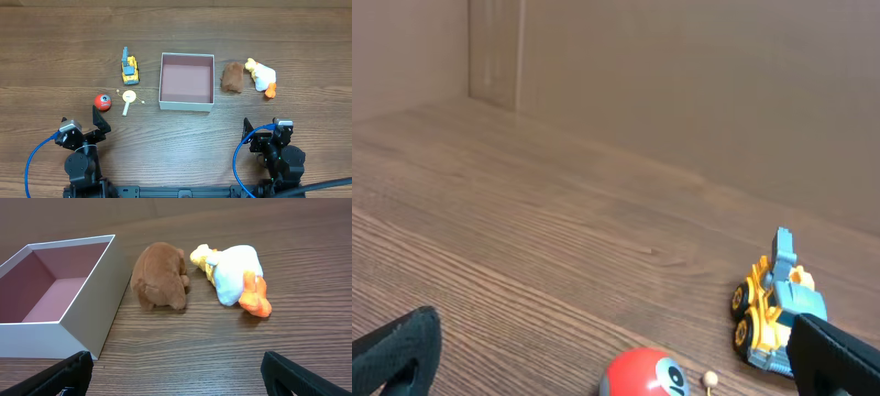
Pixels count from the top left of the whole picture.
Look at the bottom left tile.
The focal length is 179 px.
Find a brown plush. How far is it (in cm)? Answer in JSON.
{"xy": [160, 276], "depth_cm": 25.4}
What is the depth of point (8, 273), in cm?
31.2
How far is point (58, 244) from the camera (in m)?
0.341
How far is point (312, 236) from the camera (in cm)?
37.4
